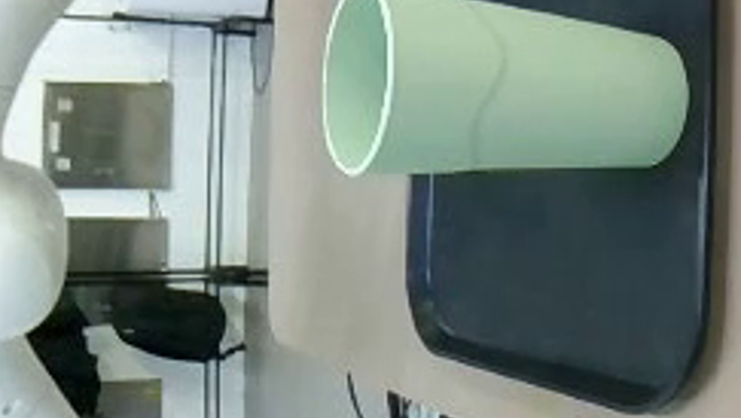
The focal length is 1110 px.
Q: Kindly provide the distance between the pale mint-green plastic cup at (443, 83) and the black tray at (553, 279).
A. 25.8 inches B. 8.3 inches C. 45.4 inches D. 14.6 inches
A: B
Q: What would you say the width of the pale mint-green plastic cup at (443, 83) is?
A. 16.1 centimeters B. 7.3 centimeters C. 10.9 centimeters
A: B
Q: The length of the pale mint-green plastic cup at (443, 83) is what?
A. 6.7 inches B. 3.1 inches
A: A
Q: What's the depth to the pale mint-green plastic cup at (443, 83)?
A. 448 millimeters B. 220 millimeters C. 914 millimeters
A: A
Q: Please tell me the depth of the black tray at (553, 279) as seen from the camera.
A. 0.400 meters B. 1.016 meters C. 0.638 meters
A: C
